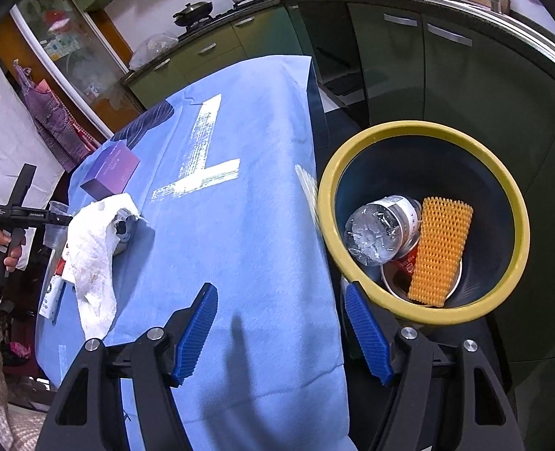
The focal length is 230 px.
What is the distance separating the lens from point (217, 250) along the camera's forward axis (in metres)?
0.175

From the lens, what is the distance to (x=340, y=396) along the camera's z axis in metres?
0.124

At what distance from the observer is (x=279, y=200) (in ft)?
0.586

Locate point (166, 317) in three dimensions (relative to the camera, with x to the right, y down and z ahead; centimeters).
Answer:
(-8.9, 7.3, 16.0)

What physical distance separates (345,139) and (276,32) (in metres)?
0.966

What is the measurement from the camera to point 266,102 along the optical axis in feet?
0.870

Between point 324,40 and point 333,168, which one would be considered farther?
point 324,40

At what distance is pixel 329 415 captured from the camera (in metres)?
0.109

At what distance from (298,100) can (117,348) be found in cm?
33.4

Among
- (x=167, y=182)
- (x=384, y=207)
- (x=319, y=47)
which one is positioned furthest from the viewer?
(x=319, y=47)

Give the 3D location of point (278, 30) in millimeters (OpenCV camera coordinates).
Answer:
(7, -1378, 1206)

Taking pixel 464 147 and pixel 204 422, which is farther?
pixel 464 147

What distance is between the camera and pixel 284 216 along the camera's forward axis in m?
0.170

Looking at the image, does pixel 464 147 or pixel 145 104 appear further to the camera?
pixel 145 104

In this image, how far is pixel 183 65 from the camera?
1.270 m

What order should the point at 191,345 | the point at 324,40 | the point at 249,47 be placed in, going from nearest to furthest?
the point at 191,345, the point at 324,40, the point at 249,47

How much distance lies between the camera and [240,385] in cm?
11.8

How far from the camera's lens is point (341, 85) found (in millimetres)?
1480

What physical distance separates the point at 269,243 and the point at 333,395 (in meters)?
0.117

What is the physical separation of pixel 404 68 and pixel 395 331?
77.6 centimetres

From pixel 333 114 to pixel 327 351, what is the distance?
1.487 metres

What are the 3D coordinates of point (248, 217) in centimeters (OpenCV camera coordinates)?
(-2.2, -0.6, 18.1)

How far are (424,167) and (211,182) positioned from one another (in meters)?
0.265
